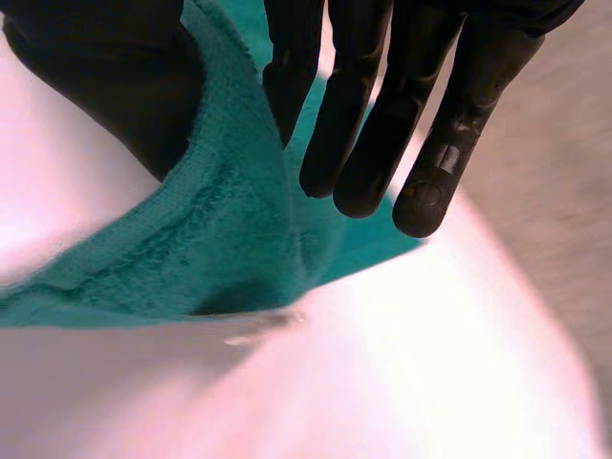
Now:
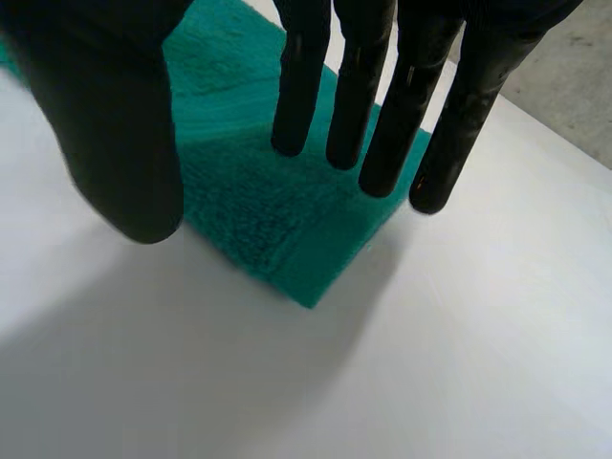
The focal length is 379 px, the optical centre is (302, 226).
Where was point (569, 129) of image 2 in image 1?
[545, 285]
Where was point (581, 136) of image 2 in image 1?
[553, 295]
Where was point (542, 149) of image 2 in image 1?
[514, 314]
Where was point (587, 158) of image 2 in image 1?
[552, 318]
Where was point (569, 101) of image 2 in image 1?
[552, 262]
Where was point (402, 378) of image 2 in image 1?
out of view
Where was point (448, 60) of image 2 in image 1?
[460, 187]
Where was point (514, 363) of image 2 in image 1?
out of view
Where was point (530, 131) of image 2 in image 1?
[509, 287]
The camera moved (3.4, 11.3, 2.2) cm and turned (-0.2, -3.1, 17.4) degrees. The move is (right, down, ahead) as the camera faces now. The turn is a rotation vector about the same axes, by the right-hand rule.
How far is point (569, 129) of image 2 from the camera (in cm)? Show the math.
Match in image 1: (545, 285)
Lens distortion: small
With the camera's turn undone = (545, 285) rotated by (0.2, 3.1, -17.4) degrees = (581, 205)
Shift in y = 205 - 129 = 76 px
Pixels from centre = 205 - 226 = -21 px
Depth = (focal length * move down - pixels from centre * move ahead) / shift = (379 * 11.3 - (-21) * 2.2) / 76 = (4282.7 - (-46.2)) / 76 = 4328.9 / 76 = 57.0 cm
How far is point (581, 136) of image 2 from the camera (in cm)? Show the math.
Match in image 1: (553, 295)
Lens distortion: small
With the camera's turn undone = (553, 295) rotated by (0.2, 3.1, -17.4) degrees = (593, 212)
Shift in y = 212 - 136 = 76 px
Pixels from centre = 212 - 226 = -14 px
Depth = (focal length * move down - pixels from centre * move ahead) / shift = (379 * 11.3 - (-14) * 2.2) / 76 = (4282.7 - (-30.8)) / 76 = 4313.5 / 76 = 56.8 cm
